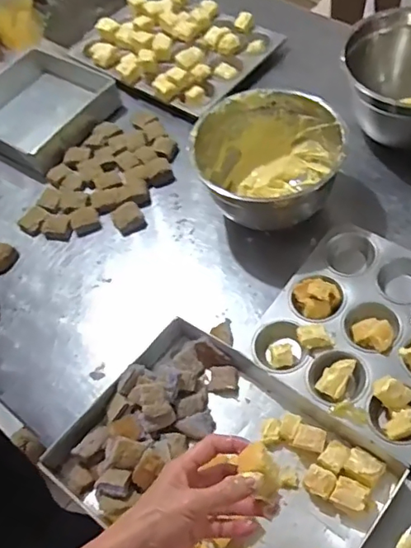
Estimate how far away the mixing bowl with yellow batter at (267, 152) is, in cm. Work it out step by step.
Edge pixels: (191, 156), (345, 156)
Physical span: about 22.2 cm
Span in the image = 345 - 191 = 154 px
Focal length: about 510 px
Distance from the camera = focal length * physical span / span in the image = 510 * 22.2 / 154 = 73.5 cm
